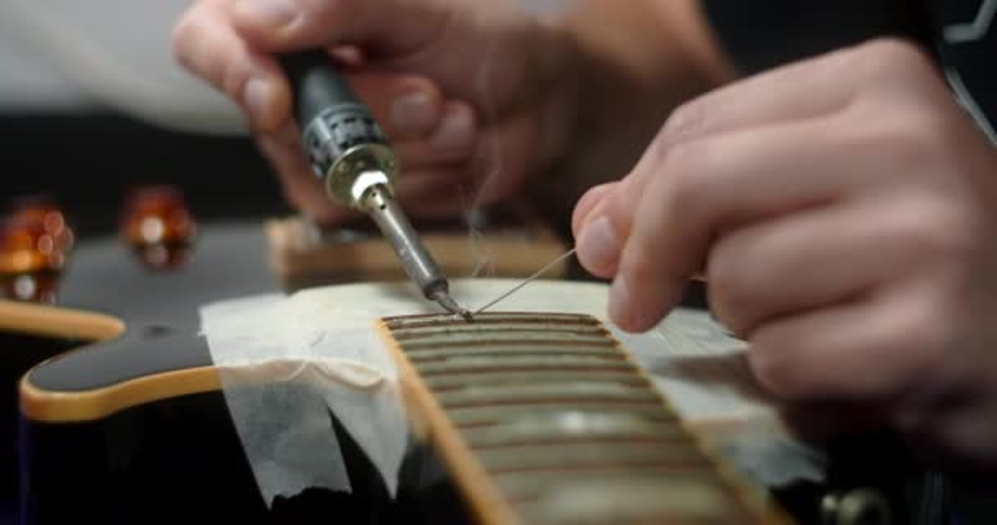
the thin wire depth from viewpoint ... 36.4 centimetres
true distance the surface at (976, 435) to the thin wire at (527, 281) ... 12.4 centimetres
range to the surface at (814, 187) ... 27.5 centimetres
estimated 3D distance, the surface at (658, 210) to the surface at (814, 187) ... 3.0 centimetres
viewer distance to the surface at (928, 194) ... 26.9 centimetres
